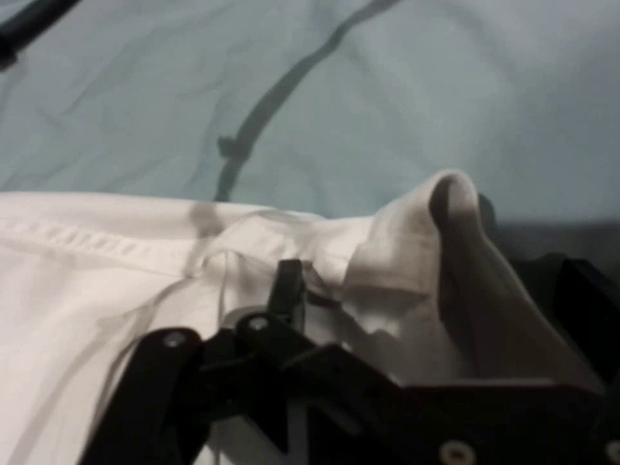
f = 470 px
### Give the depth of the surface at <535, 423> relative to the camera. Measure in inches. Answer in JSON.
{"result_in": 3.3}

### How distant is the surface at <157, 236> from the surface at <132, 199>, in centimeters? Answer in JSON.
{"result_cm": 2.0}

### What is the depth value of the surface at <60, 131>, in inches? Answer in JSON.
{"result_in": 10.2}

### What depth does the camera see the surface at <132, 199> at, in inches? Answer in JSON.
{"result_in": 8.1}

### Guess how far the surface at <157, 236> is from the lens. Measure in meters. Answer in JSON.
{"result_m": 0.200}

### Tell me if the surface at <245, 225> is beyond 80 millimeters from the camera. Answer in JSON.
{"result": true}

